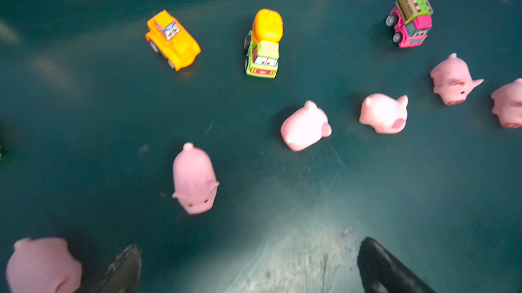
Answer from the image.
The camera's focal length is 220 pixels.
Query: Looking from the camera, where would a wedge on the pink truck at <408, 17> stop it from drifting sideways into the orange car at <171, 40>, left or right?
Result: left
Query: Is the pink truck at <408, 17>'s pixel column index in the image higher than the orange car at <171, 40>'s?
Result: yes
Query: Sorting by position in the frame with the lowest in the image listed first, which of the orange car at <171, 40> or the small pink plastic pig at <454, 84> comes first?
Result: the small pink plastic pig
Query: Which edge of the image, left or right, is the small pink plastic pig at <454, 84> closer to than the gripper is?
Result: right
